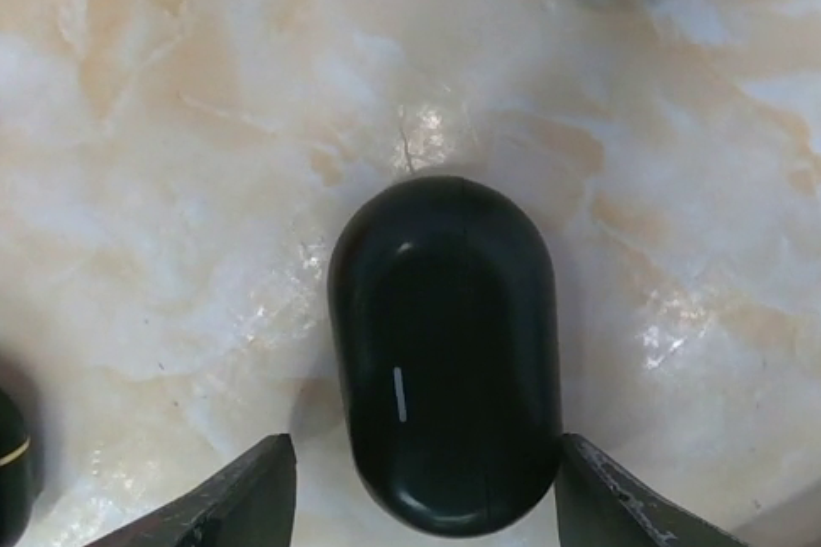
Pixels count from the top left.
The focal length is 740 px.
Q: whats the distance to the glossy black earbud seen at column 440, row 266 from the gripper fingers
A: My estimate: 4.5 cm.
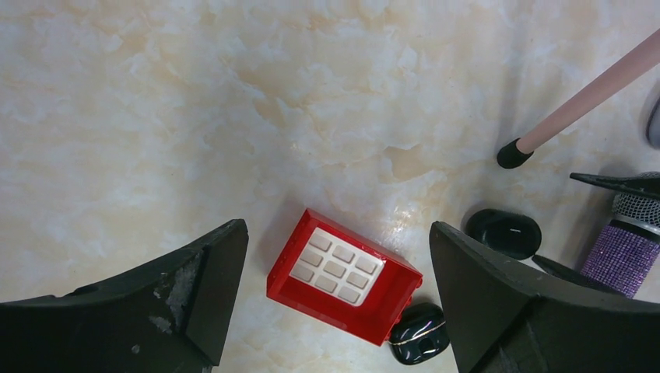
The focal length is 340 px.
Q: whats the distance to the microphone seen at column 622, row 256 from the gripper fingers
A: My estimate: 27.8 cm.
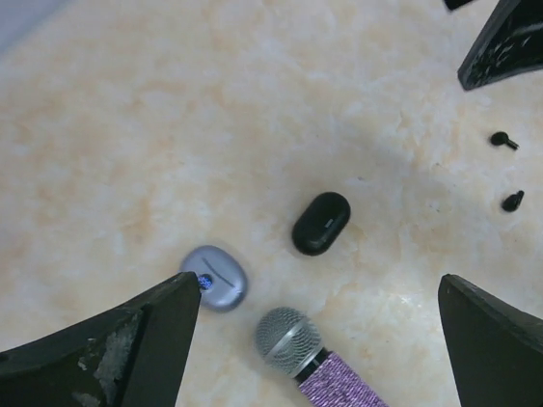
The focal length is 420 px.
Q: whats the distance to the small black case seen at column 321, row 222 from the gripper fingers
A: My estimate: 23.2 cm.
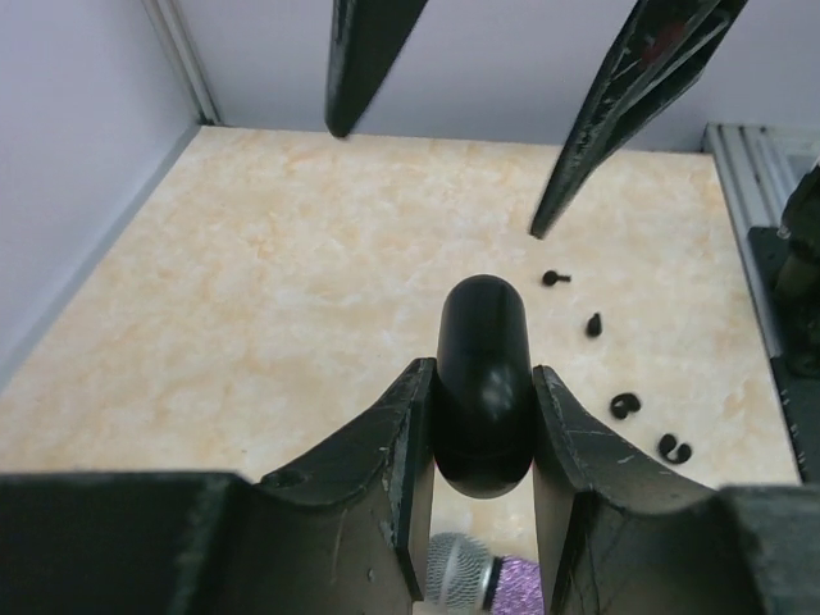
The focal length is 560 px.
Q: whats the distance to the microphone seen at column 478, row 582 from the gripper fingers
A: My estimate: 26.3 cm.
